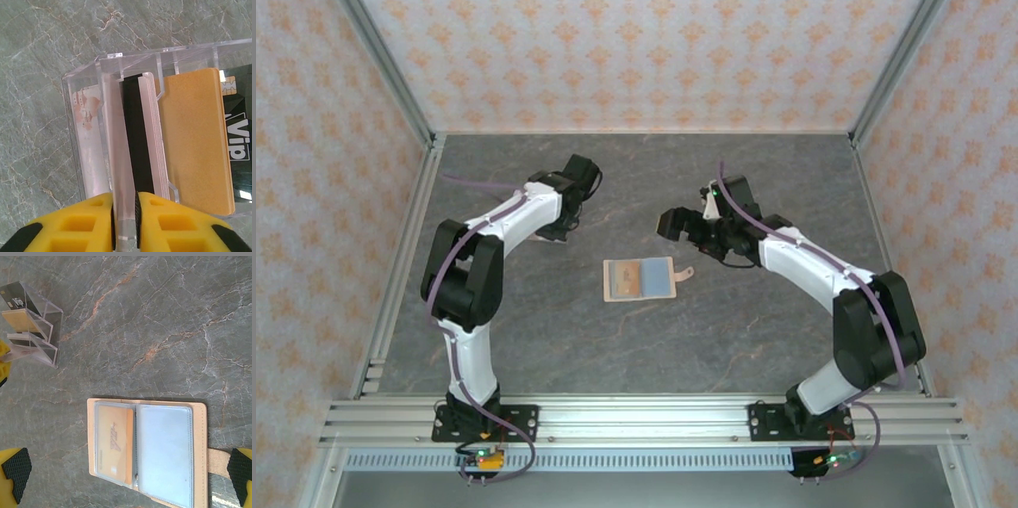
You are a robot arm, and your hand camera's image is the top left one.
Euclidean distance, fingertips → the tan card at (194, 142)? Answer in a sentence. The gap from the gripper tips to the tan card at (194, 142) is around 5.2 cm.
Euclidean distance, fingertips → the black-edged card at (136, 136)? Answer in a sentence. The gap from the gripper tips to the black-edged card at (136, 136) is around 3.6 cm.
